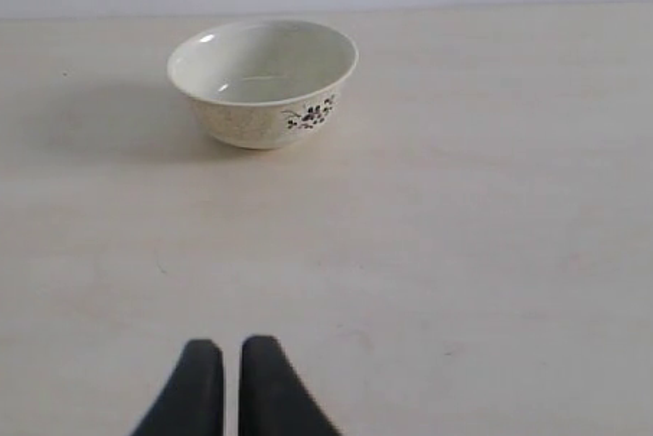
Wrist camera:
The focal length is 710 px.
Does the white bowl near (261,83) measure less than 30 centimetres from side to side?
yes
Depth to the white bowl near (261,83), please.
52 centimetres from the camera.
